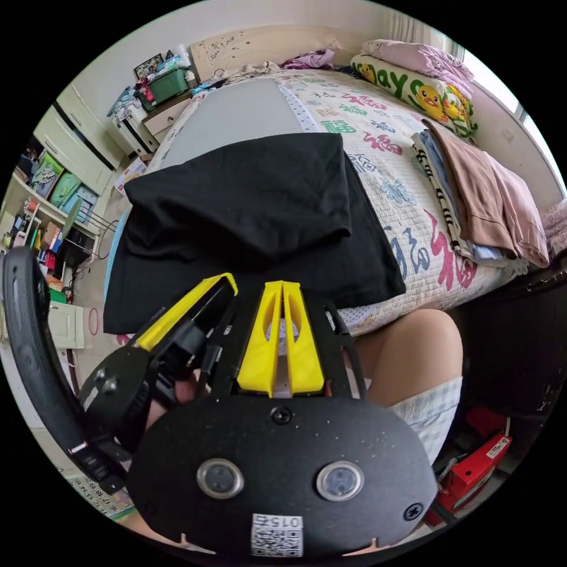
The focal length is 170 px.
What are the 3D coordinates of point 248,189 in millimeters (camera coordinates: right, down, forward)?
(-95, -247, 363)

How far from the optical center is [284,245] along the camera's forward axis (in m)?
0.283

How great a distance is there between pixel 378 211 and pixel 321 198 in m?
0.158

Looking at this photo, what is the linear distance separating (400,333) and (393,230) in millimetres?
247

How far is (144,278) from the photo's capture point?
34.4 centimetres

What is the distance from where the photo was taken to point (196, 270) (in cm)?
36.2

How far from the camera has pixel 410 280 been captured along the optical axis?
32.8 cm

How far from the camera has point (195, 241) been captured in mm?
342

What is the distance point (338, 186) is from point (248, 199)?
217mm

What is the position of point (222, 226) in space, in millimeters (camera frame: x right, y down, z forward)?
(-118, -117, 281)

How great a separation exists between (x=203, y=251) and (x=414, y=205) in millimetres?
578

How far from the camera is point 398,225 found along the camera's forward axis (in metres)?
0.352

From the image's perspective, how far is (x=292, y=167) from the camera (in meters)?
0.366

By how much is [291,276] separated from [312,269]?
0.142 feet

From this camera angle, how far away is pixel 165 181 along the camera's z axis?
0.372 m

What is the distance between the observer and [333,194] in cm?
34.4

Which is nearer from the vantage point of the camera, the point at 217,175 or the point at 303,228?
the point at 303,228

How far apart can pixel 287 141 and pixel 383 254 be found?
1.405 feet

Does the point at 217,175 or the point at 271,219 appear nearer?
the point at 271,219

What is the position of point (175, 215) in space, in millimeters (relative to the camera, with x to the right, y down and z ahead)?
(-253, -169, 308)
